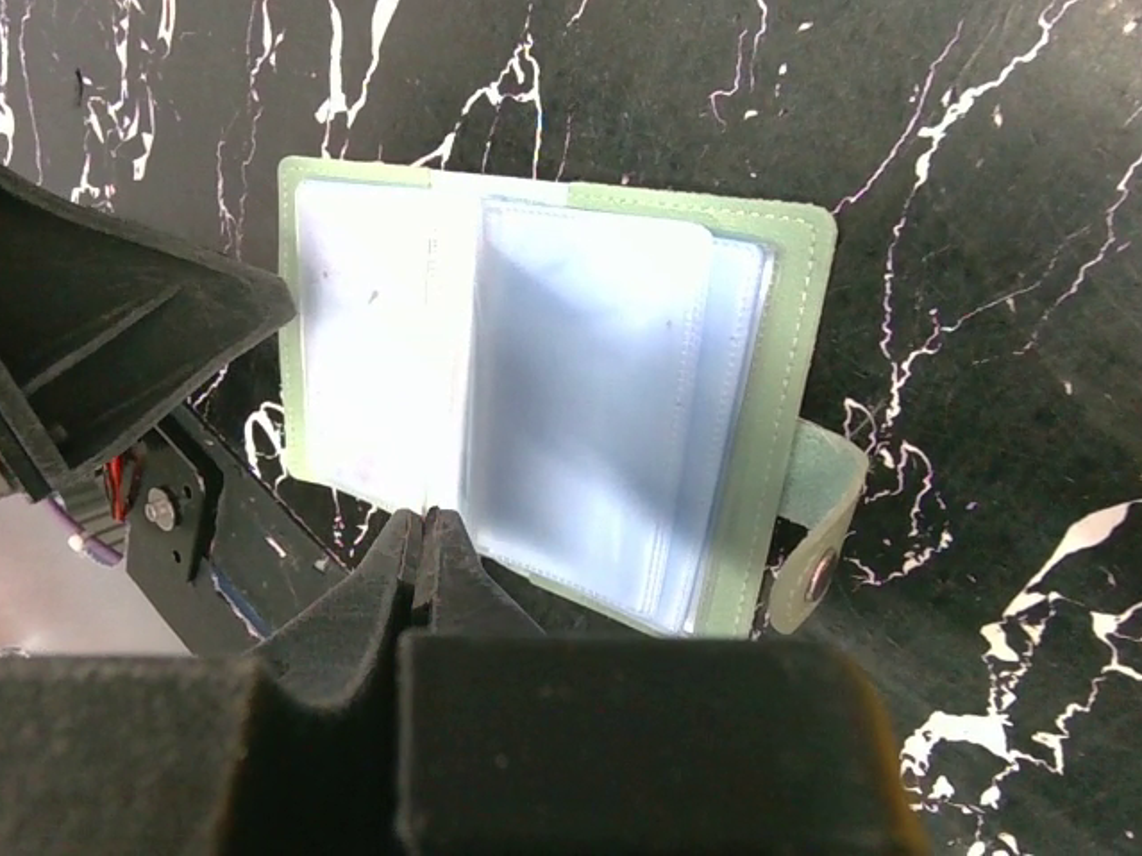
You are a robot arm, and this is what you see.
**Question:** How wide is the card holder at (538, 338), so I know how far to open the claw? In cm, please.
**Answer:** 9.9cm

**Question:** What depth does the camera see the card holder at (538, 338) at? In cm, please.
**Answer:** 17.3cm

